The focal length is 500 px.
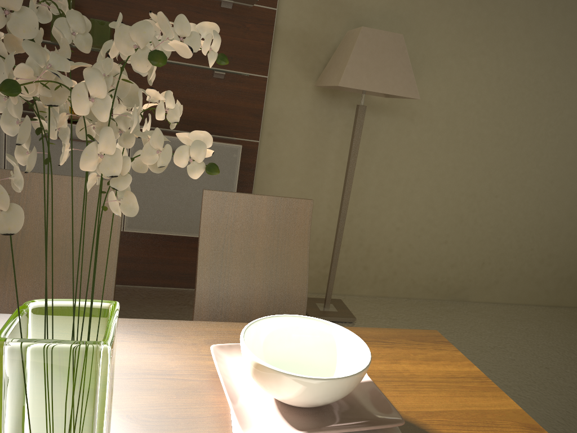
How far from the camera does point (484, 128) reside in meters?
3.61

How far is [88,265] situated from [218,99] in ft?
6.27

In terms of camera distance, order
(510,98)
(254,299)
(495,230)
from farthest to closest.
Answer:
1. (495,230)
2. (510,98)
3. (254,299)

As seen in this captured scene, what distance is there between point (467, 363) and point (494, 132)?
287 centimetres

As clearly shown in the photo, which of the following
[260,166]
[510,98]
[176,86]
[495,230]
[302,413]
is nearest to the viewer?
[302,413]

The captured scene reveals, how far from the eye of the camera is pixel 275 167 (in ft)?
11.0

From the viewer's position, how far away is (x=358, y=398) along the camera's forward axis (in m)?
0.90

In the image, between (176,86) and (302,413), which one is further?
(176,86)

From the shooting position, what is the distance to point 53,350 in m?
0.50

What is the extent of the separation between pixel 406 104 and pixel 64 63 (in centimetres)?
327

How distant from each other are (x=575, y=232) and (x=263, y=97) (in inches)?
108

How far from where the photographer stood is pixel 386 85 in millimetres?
2802

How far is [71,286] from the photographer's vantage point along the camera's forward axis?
55.2 inches

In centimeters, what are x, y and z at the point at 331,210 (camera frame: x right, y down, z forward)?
(30, -5, 350)

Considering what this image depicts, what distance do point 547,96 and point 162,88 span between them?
2.73 meters

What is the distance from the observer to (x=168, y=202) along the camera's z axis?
2.86 meters

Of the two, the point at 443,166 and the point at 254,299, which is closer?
the point at 254,299

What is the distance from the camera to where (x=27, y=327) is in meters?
0.58

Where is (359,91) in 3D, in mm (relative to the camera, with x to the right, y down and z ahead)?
(466, -819, 3265)

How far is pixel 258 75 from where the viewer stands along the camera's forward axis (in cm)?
313

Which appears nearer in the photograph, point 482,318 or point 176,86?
point 176,86

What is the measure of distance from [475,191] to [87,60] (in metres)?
2.78

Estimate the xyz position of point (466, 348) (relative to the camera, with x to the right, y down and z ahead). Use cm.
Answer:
(110, 82, 310)
